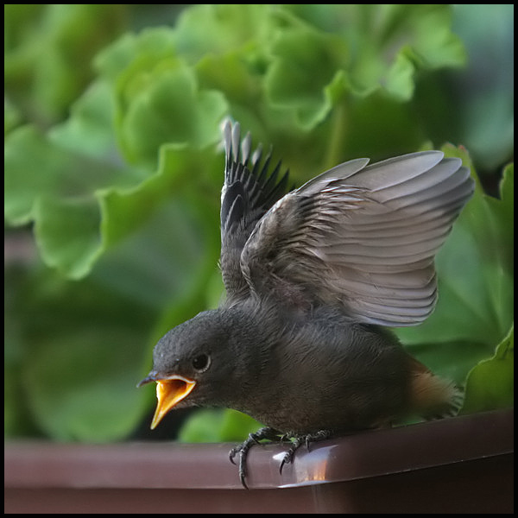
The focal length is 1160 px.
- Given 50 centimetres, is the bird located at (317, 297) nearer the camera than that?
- Yes.
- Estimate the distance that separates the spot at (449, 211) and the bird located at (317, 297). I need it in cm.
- Approx. 5.5 centimetres.
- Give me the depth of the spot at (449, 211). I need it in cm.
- Approx. 32.6 centimetres.
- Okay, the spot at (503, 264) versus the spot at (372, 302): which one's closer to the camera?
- The spot at (372, 302).
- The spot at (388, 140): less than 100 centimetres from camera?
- Yes.
